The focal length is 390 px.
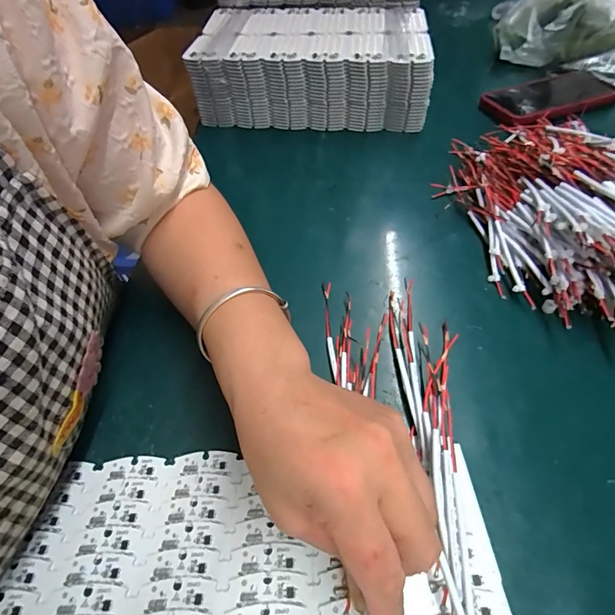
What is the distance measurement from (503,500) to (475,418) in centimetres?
5.4

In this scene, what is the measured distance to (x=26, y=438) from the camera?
191mm

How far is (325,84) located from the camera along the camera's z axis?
46.4cm

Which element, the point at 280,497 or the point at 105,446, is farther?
the point at 105,446

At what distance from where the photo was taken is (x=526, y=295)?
0.329 meters

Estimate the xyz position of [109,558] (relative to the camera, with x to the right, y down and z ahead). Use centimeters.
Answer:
(-11.7, 14.8, 22.7)

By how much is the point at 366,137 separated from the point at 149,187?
0.337m

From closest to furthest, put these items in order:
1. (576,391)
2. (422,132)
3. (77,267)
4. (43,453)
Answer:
1. (43,453)
2. (77,267)
3. (576,391)
4. (422,132)

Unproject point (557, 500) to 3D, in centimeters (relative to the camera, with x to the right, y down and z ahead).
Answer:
(15.5, 11.9, 24.5)

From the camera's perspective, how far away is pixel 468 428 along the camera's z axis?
27.6cm

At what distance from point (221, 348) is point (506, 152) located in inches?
14.06

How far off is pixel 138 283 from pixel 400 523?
0.282 m

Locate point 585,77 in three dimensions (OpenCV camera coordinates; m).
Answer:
(0.395, -0.327, 0.554)

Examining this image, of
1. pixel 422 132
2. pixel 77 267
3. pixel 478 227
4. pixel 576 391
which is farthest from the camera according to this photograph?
pixel 422 132

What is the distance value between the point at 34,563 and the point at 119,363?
5.50 inches

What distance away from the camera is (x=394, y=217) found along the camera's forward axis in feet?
1.352

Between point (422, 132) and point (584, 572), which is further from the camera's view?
point (422, 132)

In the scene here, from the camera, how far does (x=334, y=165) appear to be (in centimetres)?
46.1

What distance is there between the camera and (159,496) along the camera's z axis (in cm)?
25.2

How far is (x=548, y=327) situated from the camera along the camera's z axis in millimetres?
322

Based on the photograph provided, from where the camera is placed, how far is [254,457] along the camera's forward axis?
0.194 meters

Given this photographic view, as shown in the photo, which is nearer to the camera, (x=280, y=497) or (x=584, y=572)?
(x=280, y=497)

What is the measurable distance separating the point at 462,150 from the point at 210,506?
0.443 m
